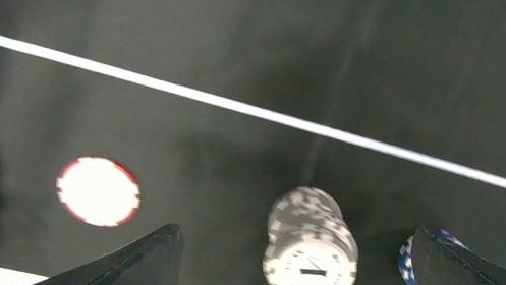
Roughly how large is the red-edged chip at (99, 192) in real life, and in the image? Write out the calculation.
True size ≈ 4.3 cm
Opposite edges: (70, 162), (127, 220)
Size in the image = √((127 − 70)² + (220 − 162)²) = 81 px
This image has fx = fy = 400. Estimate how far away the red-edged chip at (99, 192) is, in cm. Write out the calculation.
Depth = focal length × true size ÷ size in the image = 400 × 4.3 ÷ 81 = 21.2 cm
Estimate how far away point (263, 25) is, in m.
0.197
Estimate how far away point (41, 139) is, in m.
0.208
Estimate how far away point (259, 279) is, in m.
0.247
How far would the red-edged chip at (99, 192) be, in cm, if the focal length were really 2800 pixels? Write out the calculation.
Depth = focal length × true size ÷ size in the image = 2800 × 4.3 ÷ 81 = 148.6 cm
